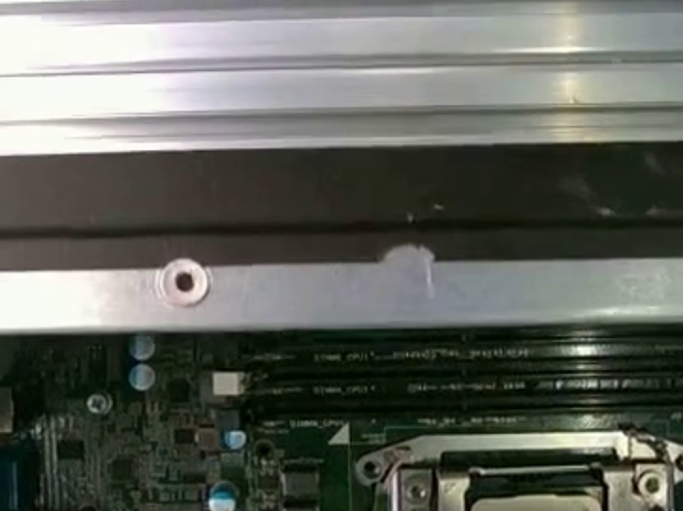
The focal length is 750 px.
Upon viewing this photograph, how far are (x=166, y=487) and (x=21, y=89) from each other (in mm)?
140

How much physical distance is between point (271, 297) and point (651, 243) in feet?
0.13

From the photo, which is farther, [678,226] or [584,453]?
[584,453]

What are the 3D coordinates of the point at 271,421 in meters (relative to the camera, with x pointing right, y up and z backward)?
(-0.021, -0.050, -0.222)

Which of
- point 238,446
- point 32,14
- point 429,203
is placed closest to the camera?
point 429,203

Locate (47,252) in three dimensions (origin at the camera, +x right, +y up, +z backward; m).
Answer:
(-0.030, 0.000, -0.074)

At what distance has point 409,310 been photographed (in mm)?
77

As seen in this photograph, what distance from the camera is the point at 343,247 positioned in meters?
0.08

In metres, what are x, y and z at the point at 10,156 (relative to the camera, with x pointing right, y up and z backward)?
(-0.034, 0.010, -0.073)

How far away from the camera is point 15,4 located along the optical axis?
0.24 m

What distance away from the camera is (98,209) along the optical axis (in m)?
0.07

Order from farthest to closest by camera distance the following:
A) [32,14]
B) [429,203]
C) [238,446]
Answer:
[32,14] → [238,446] → [429,203]

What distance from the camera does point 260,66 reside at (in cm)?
25.3

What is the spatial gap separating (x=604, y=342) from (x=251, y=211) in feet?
0.58

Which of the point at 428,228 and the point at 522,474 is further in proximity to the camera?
the point at 522,474

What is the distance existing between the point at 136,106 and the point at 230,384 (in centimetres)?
10.5

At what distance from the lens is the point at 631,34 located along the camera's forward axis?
0.860 feet

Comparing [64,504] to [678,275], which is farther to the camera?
[64,504]

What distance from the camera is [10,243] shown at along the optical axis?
74 mm

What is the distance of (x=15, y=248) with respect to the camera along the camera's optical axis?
0.07 meters

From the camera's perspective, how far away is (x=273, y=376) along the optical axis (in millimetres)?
220

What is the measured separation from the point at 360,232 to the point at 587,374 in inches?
6.77

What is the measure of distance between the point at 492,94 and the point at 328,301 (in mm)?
199
